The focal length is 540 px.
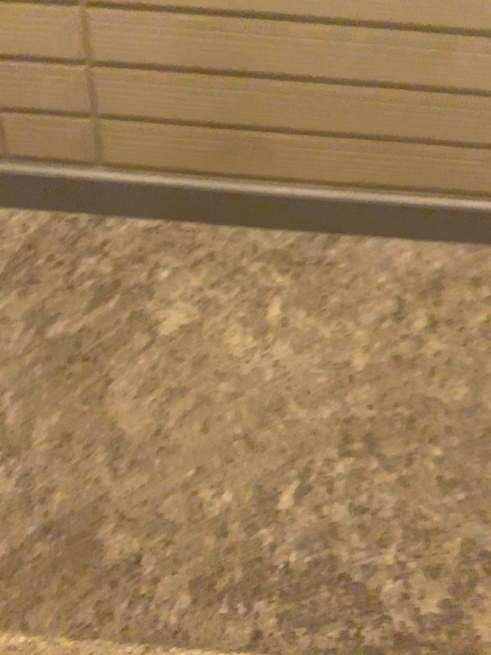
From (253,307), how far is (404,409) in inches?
39.6

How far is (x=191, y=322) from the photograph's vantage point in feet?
9.51

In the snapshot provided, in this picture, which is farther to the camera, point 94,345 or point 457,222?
point 457,222

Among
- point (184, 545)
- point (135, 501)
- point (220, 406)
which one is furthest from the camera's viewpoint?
point (220, 406)

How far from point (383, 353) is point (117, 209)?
202cm

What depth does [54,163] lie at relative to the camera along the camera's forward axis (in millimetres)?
3514

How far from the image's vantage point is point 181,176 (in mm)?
3512

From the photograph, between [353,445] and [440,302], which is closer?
[353,445]

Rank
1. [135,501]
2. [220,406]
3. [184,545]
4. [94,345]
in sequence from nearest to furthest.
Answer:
[184,545] < [135,501] < [220,406] < [94,345]

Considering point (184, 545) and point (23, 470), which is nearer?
point (184, 545)

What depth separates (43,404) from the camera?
238 centimetres

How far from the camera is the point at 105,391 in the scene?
8.06ft

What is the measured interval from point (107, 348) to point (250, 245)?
4.21ft

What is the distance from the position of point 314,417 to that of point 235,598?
2.87 feet

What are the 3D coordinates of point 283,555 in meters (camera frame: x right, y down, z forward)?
(0.14, 0.82, 1.89)

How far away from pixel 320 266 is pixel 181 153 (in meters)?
1.12

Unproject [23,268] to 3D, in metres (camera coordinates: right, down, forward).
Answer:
(-1.30, -0.30, 3.20)

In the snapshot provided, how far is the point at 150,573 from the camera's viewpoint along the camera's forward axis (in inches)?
71.5

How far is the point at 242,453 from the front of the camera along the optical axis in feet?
7.32

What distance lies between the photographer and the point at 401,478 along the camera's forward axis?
7.15ft

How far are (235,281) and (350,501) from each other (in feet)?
5.08

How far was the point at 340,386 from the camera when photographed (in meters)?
2.58

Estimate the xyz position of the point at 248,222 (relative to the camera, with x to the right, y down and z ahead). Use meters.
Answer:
(0.02, -0.66, 3.68)
